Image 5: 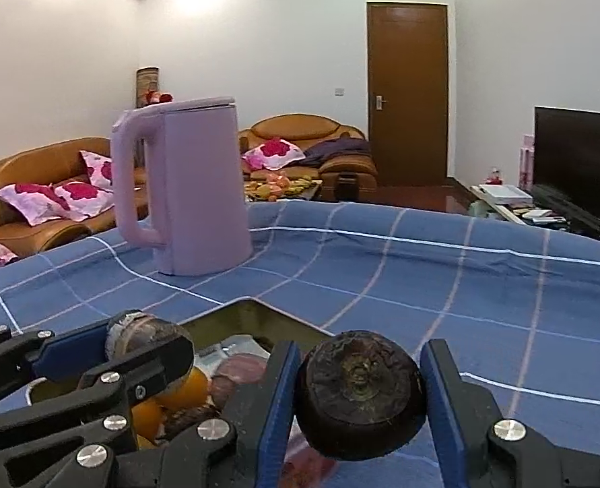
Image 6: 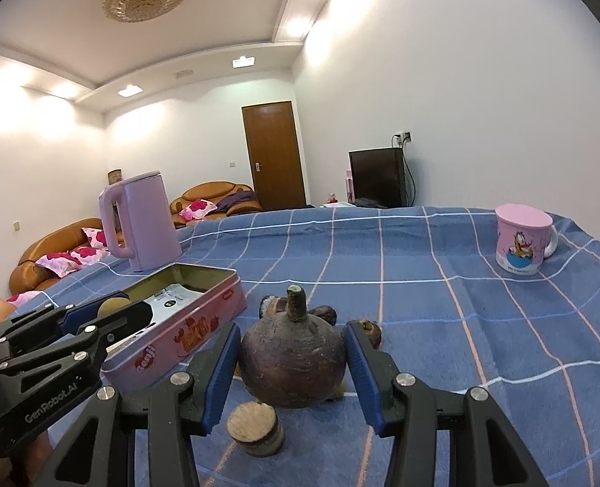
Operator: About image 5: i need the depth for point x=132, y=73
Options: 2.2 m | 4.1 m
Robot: 4.1 m
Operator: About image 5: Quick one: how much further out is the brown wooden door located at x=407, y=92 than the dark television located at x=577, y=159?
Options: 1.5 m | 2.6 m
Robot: 2.6 m
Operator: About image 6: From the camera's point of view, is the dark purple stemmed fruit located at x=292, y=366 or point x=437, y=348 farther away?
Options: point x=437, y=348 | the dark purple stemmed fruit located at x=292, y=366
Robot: point x=437, y=348
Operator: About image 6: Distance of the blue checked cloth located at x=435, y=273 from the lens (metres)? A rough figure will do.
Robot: 0.3 m
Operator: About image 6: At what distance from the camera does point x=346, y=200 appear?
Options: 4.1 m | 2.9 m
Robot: 2.9 m
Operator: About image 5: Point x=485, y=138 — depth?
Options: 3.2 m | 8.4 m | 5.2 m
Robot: 3.2 m
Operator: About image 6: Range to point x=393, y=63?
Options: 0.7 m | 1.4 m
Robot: 1.4 m
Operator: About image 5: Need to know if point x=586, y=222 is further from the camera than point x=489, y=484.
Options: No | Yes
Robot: Yes
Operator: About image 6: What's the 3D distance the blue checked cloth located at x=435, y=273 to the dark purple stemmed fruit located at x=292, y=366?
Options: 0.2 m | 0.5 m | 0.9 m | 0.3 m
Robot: 0.3 m
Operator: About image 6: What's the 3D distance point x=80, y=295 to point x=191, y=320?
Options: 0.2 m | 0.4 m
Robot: 0.4 m
